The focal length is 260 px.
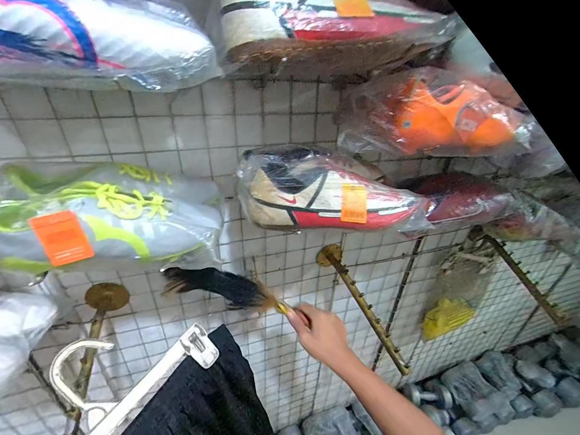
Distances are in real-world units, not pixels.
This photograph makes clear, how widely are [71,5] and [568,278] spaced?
180.8 centimetres

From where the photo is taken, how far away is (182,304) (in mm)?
609

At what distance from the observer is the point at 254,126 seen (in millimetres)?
461

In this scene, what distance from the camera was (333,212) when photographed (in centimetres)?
36.9

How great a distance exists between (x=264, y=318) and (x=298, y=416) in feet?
1.993

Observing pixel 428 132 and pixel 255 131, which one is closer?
pixel 428 132

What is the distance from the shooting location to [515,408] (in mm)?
1165

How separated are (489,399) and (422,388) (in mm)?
276

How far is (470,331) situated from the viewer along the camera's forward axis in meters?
1.174

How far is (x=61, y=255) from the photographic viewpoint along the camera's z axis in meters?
0.286

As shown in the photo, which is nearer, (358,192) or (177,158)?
(358,192)

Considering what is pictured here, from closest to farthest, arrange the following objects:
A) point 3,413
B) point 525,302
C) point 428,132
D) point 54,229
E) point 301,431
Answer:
1. point 54,229
2. point 428,132
3. point 3,413
4. point 301,431
5. point 525,302

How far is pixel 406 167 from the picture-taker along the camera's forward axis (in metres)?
0.574

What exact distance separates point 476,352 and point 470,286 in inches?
24.99

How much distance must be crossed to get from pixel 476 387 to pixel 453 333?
0.292 m

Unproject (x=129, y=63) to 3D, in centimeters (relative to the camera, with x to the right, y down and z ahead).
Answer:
(-13.7, -13.1, 22.5)

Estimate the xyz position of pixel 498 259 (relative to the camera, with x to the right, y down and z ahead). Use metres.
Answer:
(0.655, 0.133, 0.827)

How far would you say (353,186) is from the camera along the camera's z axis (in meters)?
0.381

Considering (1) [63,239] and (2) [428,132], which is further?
(2) [428,132]

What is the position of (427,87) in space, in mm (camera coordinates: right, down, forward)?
(181, -171, 347)

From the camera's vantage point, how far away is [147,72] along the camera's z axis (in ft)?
0.759

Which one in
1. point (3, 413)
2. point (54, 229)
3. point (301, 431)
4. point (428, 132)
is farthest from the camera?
point (301, 431)

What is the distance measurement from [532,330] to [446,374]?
0.517m
